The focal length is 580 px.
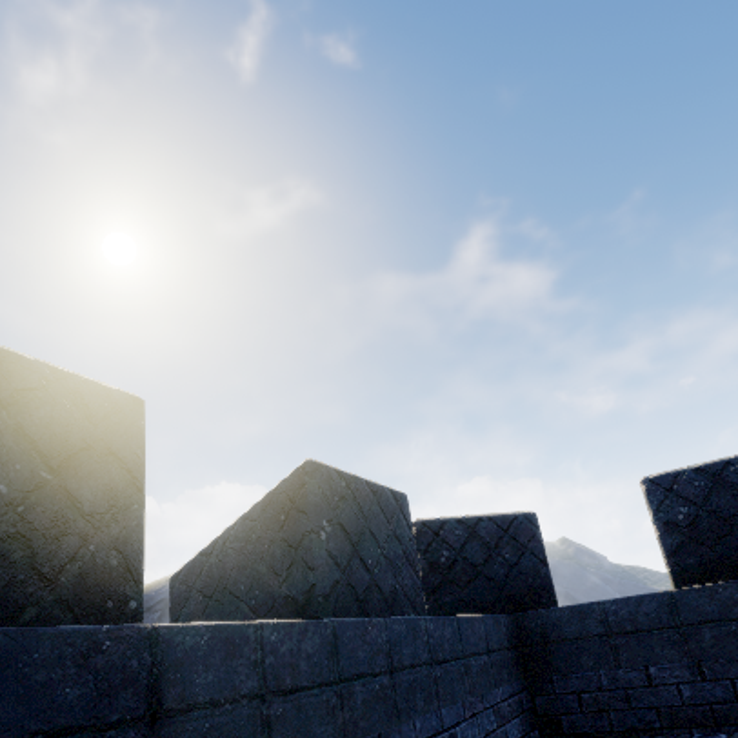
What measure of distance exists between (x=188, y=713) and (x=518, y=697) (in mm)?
3559

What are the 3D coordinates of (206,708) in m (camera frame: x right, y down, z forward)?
(-0.55, 1.16, 1.84)

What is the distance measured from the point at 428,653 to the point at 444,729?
43 centimetres

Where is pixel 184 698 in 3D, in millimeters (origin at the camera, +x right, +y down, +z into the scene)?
(-604, 1087, 1779)

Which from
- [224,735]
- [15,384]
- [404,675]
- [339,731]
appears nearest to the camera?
[224,735]

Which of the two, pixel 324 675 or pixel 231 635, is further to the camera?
pixel 324 675

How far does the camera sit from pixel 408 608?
154 inches

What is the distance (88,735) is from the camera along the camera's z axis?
148 centimetres

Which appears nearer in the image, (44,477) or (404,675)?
(44,477)

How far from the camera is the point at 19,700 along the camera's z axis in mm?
1368

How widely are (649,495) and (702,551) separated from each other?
601 millimetres

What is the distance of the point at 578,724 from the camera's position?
4.45 meters

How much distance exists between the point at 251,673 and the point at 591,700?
363 centimetres

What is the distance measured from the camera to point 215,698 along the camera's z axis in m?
1.88

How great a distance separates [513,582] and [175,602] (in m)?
3.28

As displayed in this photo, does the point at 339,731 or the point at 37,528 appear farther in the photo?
the point at 339,731

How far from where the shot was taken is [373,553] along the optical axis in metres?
3.74

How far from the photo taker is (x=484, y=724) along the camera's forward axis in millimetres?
3706

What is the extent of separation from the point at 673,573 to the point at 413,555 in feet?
7.53

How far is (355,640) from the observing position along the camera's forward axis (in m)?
2.73

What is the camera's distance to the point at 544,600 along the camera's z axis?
544 centimetres

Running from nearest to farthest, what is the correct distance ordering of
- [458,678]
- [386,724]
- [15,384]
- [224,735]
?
[224,735] → [15,384] → [386,724] → [458,678]

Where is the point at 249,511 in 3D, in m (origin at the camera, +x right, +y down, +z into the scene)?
(-0.75, 0.92, 3.56)
